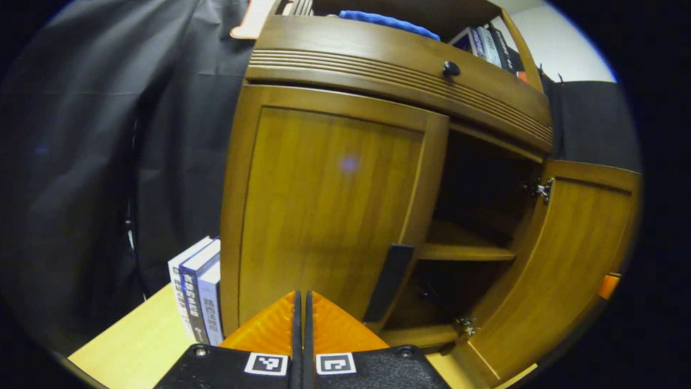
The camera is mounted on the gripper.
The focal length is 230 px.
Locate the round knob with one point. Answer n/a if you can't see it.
(450,68)
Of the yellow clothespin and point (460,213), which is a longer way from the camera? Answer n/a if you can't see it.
n/a
